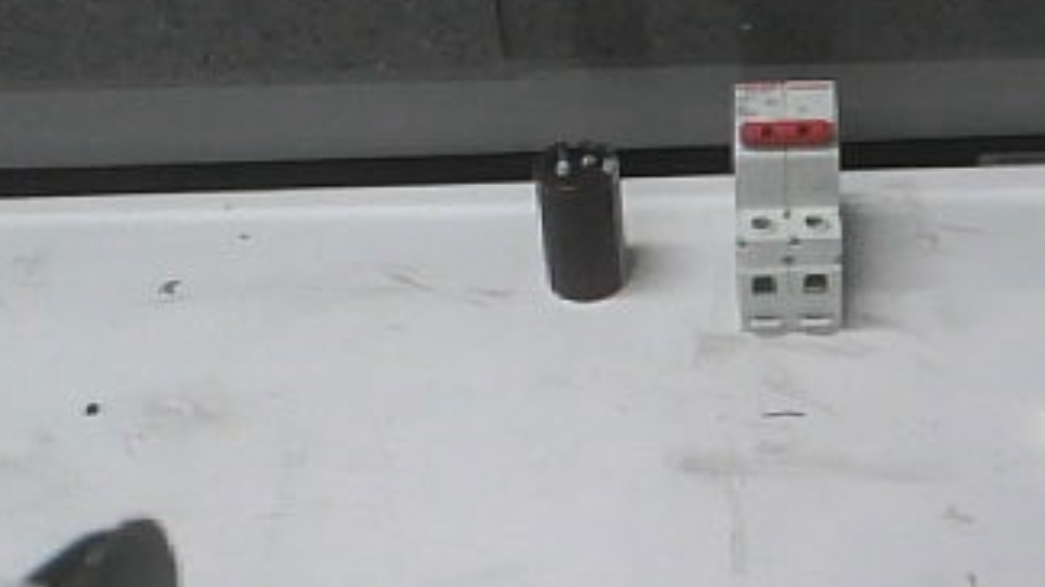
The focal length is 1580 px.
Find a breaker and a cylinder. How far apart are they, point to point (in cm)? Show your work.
Breaker: pixel (785, 208), depth: about 52.8 cm
Cylinder: pixel (582, 220), depth: about 54.7 cm
Gap in the image plane: about 6.9 cm
Depth gap = 54.7 - 52.8 = 1.9 cm
Straight-line distance = sqrt(gap in the image plane^2 + depth gap^2) = sqrt(6.9^2 + 1.9^2) = 7.2 cm
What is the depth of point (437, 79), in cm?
60.4
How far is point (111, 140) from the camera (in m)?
0.631
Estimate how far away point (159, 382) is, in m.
0.548
